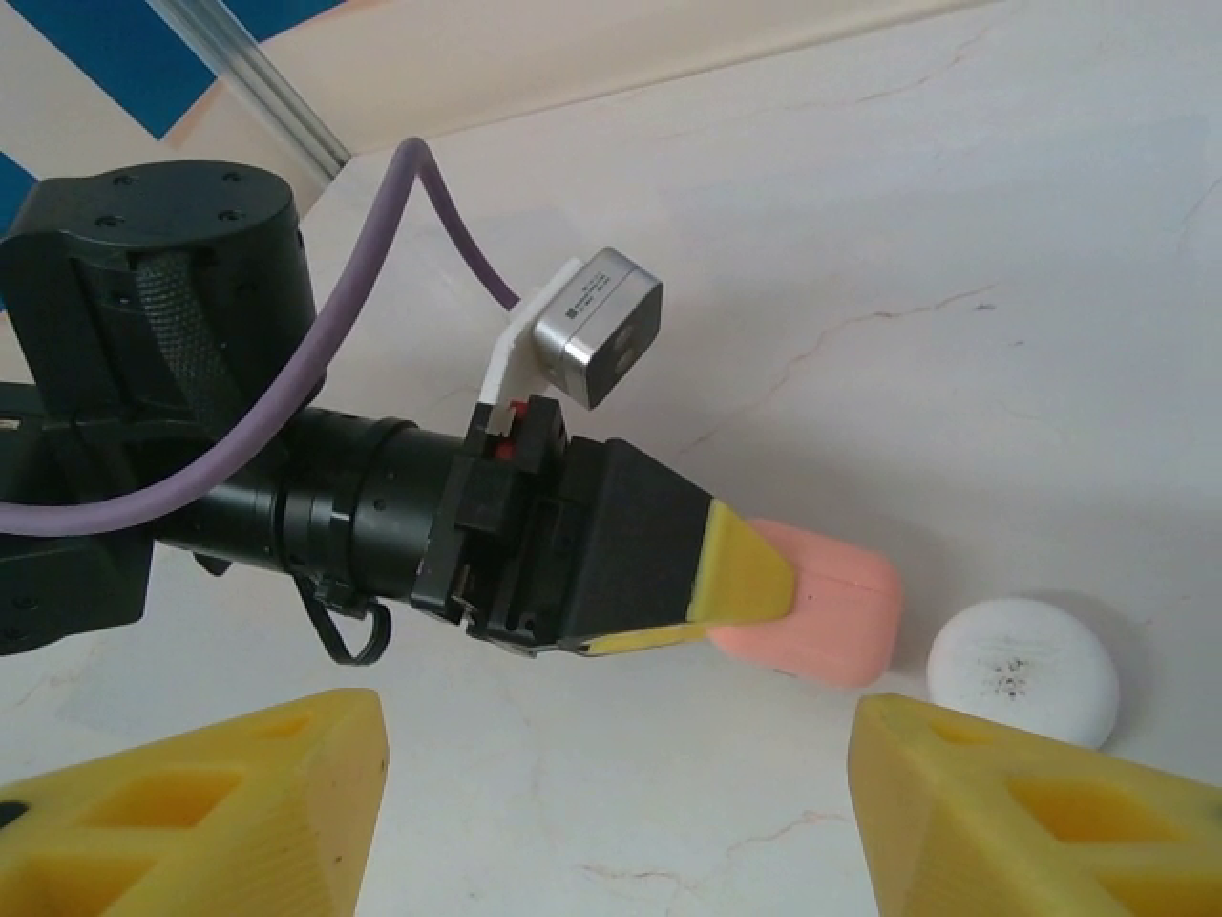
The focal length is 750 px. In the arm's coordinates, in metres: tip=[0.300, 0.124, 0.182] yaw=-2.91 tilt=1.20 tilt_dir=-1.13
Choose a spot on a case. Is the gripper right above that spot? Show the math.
Case: pixel (835, 604)
Spot straight below the gripper: (897, 911)
Offset right in the image ≈ 0.008 m (measured in the arm's xy plane; from this camera angle, the point appears left of the landing spot)
Offset up in the image ≈ 0.073 m
Image right, in the arm's axes = (cos(yaw), sin(yaw)) = (cos(-2.91), sin(-2.91)) = (-0.973, -0.230)
Image up, in the arm's axes = (-sin(yaw), cos(yaw)) = (0.230, -0.973)
Move = offset right × image right + offset up × image up = 0.008 × (-0.973, -0.230) + 0.073 × (0.230, -0.973) = (0.009, -0.073) m
New position = tip + move = (0.300, 0.124) + (0.009, -0.073) = (0.309, 0.051) m
Length of the move = √(0.009² + (-0.073)²) = 0.074 m
Lined up (within 0.02 m)? 0.074 ≥ 0.02, so no
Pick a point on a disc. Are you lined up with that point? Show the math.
Disc: pixel (1026, 669)
Spot straight below the gripper: (897, 911)
Offset right in the image ≈ 0.053 m
Offset up in the image ≈ 0.053 m
Image right, in the arm's axes = (cos(yaw), sin(yaw)) = (cos(-2.91), sin(-2.91)) = (-0.973, -0.230)
Image up, in the arm's axes = (-sin(yaw), cos(yaw)) = (0.230, -0.973)
Move = offset right × image right + offset up × image up = 0.053 × (-0.973, -0.230) + 0.053 × (0.230, -0.973) = (-0.039, -0.064) m
New position = tip + move = (0.300, 0.124) + (-0.039, -0.064) = (0.261, 0.060) m
Length of the move = √((-0.039)² + (-0.064)²) = 0.075 m
Lined up (within 0.02 m)? 0.075 ≥ 0.02, so no
